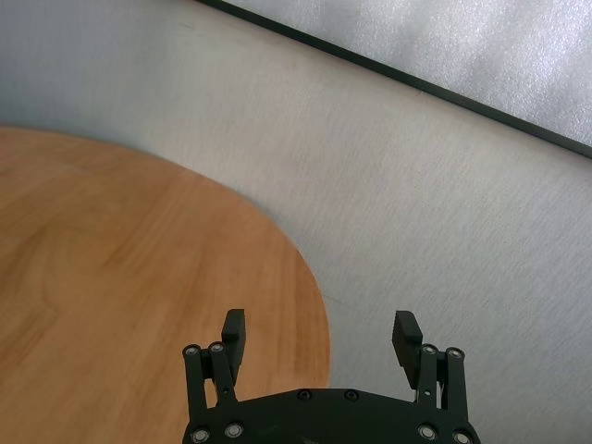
**Tell me the distance between the point at (369,285) and the point at (142,114). [inches]**
18.0

**Is the point at (142,114) less than 12 in away from where the picture was taken?**
No.

**Is the point at (562,231) further back in the scene than the point at (369,285)?**
No.

**What depth does the camera see the point at (301,107) at, in inches?**
20.2

**Report the depth value at the point at (571,97). [inches]**
16.1

**So how far away from us is the point at (480,326) in this picture, in inches?**
22.7

**How far does the camera sit from the point at (189,101), in inches?**
21.7

**So how far is the point at (571,97) from the point at (480,326), in inches?**
13.8

